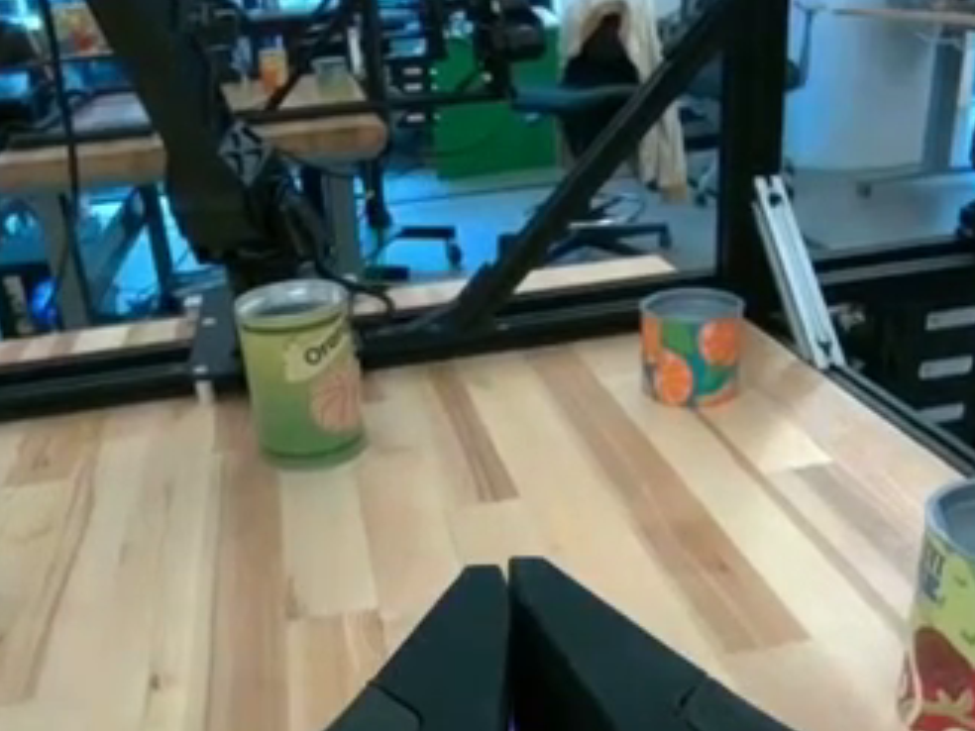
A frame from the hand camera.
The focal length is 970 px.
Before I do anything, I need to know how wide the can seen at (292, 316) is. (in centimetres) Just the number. 6.6
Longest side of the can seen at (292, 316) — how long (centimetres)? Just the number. 11.3
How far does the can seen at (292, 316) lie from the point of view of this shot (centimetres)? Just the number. 55.6
